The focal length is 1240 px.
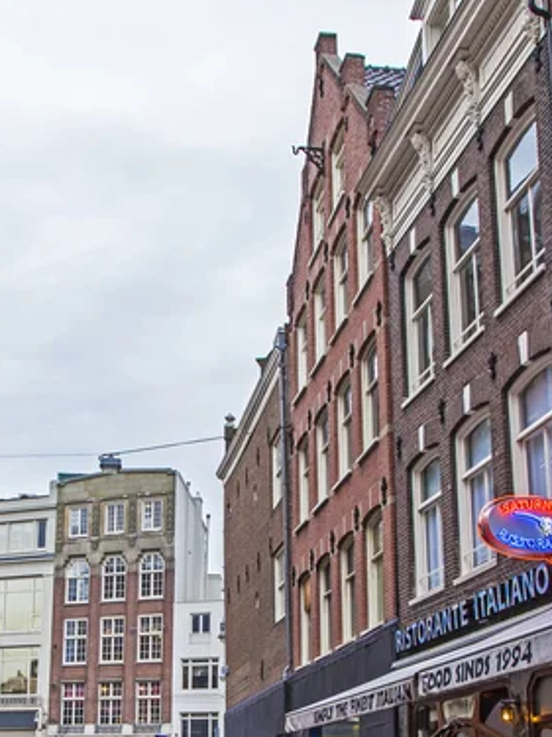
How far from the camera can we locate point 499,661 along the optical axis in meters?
12.7

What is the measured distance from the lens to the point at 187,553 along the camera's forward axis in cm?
7028

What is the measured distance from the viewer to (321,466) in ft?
88.8

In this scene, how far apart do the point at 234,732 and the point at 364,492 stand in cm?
1729

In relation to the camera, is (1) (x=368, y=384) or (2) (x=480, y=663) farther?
(1) (x=368, y=384)

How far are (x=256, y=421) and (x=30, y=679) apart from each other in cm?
3854

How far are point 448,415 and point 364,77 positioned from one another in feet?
35.8

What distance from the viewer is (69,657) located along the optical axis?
68.3 m

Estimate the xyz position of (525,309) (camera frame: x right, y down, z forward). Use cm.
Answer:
(309, -72, 1556)

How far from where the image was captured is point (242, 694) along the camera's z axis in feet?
120

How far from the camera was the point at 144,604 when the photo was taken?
68.1 m

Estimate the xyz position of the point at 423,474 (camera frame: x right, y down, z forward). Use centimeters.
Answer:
(234, 169, 1977)

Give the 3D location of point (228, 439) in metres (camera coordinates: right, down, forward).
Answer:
(-1.60, 2.40, 42.00)

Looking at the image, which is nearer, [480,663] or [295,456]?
[480,663]

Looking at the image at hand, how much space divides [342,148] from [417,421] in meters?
8.70

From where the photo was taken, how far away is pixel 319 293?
28174 millimetres

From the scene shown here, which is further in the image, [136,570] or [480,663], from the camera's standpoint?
[136,570]

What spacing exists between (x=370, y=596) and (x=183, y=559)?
4792 cm

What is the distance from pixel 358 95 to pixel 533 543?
1482cm

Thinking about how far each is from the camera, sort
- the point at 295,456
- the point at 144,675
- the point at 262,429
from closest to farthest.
the point at 295,456, the point at 262,429, the point at 144,675

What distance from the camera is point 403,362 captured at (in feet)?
68.4

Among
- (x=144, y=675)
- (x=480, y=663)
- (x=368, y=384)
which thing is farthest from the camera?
(x=144, y=675)

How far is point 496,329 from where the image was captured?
650 inches
